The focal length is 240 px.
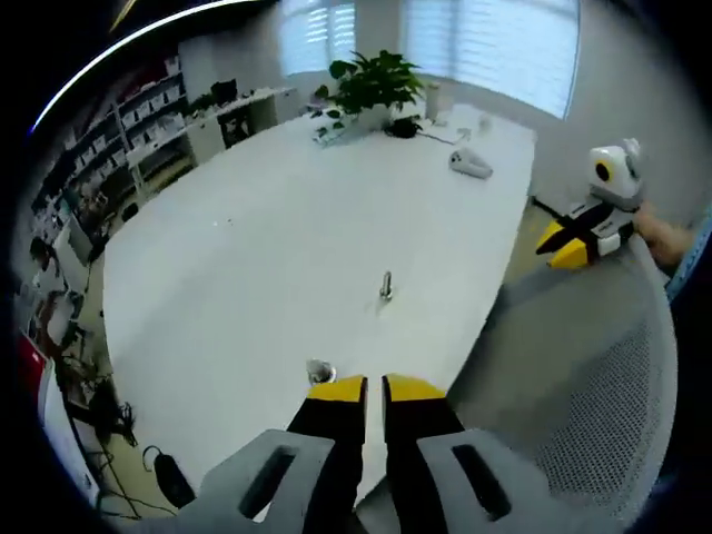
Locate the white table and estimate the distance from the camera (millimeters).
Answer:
(256, 234), 479 millimeters

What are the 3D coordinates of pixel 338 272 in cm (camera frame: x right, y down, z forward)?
(-5.5, 0.1, 41.5)

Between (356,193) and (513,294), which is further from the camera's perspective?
(356,193)

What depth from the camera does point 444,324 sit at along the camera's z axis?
0.352 m

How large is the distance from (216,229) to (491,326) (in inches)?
25.24

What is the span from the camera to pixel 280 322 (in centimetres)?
35.3

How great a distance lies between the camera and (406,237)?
468mm

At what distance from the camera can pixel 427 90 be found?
84.2 cm

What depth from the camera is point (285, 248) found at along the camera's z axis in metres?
0.450

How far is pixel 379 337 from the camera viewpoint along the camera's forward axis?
0.340 metres

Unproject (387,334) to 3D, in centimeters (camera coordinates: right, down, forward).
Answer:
(2.6, 9.4, 34.3)

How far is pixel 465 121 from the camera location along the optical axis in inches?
41.93

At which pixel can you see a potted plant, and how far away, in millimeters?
[374, 83], 646 millimeters

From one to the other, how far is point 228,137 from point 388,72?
3498mm

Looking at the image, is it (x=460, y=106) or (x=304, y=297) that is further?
(x=460, y=106)

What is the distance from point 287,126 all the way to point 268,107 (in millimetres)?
2306

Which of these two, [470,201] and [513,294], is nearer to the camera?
[513,294]

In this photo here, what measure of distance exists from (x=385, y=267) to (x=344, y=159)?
0.455 metres

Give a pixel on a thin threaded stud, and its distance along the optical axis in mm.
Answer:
[386, 286], 355 mm

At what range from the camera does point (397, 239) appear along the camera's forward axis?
1.519 feet
